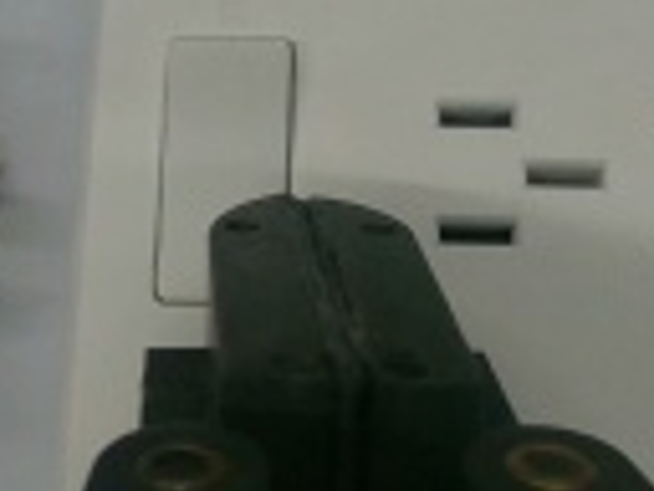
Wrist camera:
From the camera's viewpoint, the closer of pixel x=375, y=467 and pixel x=201, y=196 is pixel x=375, y=467.
Pixel x=33, y=421 is at a depth of fourteen centimetres.
Along the camera's viewing axis, pixel x=263, y=191 is twelve centimetres out.
The photo places pixel x=528, y=69 at a depth of twelve centimetres.
